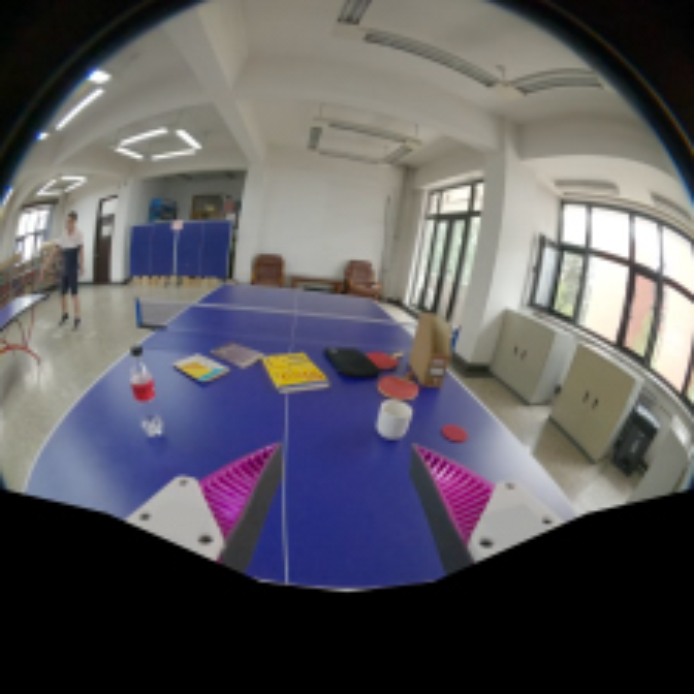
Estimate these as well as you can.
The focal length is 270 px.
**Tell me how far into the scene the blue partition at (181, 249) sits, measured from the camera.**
about 5329 mm

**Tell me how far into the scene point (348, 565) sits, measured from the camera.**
about 355 mm

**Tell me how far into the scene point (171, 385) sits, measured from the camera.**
about 778 mm

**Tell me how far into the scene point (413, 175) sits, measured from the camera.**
about 5658 mm

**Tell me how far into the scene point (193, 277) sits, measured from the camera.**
about 5646 mm

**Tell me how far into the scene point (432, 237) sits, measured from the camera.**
about 5460 mm

